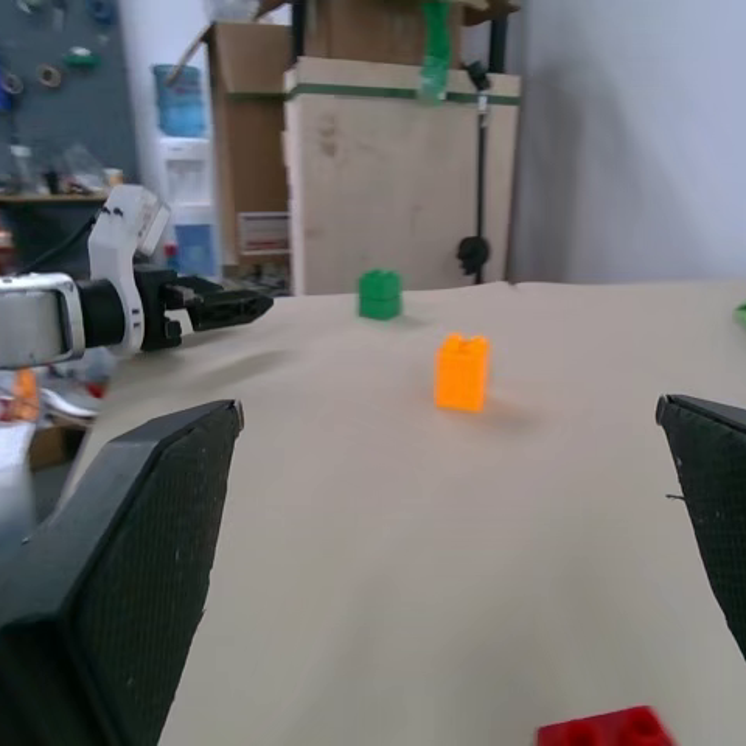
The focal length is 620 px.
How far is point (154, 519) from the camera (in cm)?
7.0
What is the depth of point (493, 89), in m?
1.236
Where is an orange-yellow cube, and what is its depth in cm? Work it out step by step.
Location: (462, 361)
Endpoints: (459, 408), (465, 339)
Size in the image = sqrt((465 - 459)**2 + (408 - 339)**2) = 69 px
Physical size ~ 4.7 cm
Depth = focal length * physical size / size in the image = 620 * 4.7 / 69 = 42.2 cm
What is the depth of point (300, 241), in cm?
128.6
